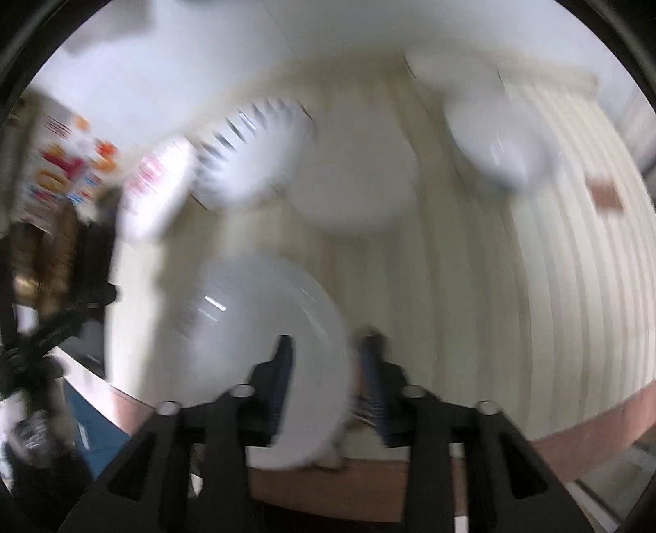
How far into the scene is pixel (313, 256), counting from the camera (centimeters)? Reply in plain English.
Roughly 25.5 centimetres.
Which is closer to where the photo was taken from, pixel (281, 179) or pixel (416, 300)? Reply in plain English.
Pretty sure it's pixel (416, 300).
Looking at this photo, what's the depth of pixel (175, 103) (centimeters)? Reply in plain English.
About 29.0 centimetres.
Estimate the distance from the camera to pixel (379, 463). Answer in centimeters. Reply in plain English.
Its depth is about 19.3 centimetres.
Judging from the image, how far is pixel (510, 315) from pixel (175, 103) (centimeters)? Reply in plain English.
Best guess: 54.6 centimetres.
